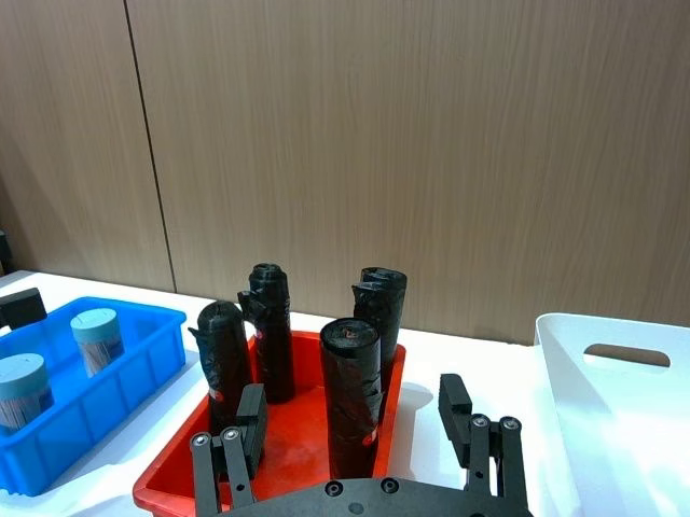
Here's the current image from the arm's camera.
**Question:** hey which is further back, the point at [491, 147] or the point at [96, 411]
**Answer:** The point at [491, 147].

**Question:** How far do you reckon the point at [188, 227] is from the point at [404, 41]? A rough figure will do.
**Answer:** 44 centimeters.

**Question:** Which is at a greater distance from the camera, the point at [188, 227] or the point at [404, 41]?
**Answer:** The point at [188, 227].

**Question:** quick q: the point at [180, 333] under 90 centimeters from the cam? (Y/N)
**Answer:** Y.

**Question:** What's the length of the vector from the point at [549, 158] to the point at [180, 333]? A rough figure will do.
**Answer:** 50 centimeters.

